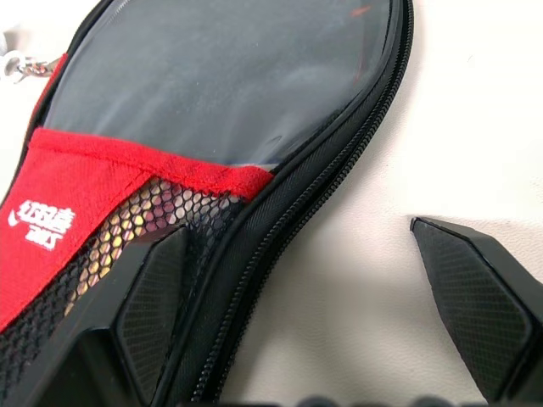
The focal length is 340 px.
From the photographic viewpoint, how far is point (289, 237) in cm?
10.0

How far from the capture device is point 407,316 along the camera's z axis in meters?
0.093

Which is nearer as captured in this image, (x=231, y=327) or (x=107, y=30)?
(x=231, y=327)

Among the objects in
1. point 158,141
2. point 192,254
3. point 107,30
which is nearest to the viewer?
point 192,254

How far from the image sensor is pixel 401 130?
0.110 meters

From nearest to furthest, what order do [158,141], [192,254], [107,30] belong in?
[192,254] → [158,141] → [107,30]

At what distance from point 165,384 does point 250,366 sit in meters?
0.027

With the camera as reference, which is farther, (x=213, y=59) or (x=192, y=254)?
(x=213, y=59)

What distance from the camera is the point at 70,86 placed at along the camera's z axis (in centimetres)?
15.6

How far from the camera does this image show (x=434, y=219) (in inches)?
3.68

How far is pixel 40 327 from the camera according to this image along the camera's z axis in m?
0.105

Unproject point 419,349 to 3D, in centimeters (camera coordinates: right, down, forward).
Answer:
(4.1, 3.9, 8.9)

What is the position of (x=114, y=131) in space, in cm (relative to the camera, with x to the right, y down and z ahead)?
(-6.0, -2.8, 13.0)

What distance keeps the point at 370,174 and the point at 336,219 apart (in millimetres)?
18

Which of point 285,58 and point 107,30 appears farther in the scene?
point 107,30

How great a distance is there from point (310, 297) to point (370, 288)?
1.8 cm

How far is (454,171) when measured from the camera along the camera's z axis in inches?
4.11

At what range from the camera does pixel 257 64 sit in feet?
0.423

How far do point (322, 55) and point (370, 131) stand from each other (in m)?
0.035

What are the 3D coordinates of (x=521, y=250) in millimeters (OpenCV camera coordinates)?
(71, 13, 93)

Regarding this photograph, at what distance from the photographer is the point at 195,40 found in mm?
143

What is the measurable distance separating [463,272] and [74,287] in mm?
107

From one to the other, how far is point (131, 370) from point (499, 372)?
7.1cm
